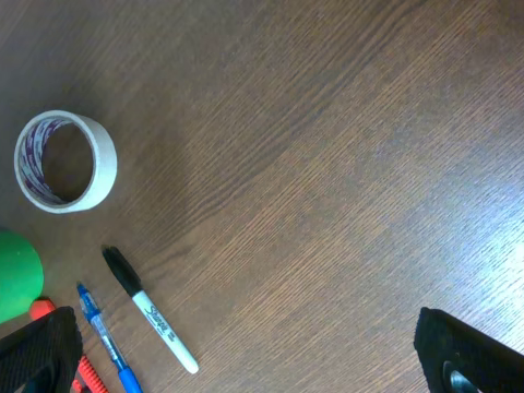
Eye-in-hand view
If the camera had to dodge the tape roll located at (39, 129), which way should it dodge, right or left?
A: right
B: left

A

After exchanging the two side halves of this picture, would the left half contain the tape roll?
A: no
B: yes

A

